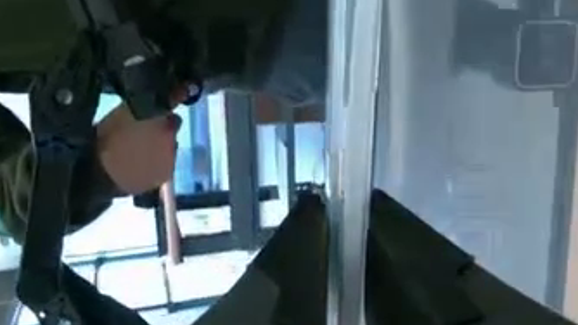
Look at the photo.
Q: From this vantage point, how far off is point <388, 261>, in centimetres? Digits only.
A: 7.7
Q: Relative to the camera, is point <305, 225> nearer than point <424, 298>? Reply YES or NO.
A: NO.
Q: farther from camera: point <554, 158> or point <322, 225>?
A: point <554, 158>
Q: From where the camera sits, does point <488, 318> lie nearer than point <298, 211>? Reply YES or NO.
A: YES.
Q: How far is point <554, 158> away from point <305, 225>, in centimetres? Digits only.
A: 35.1
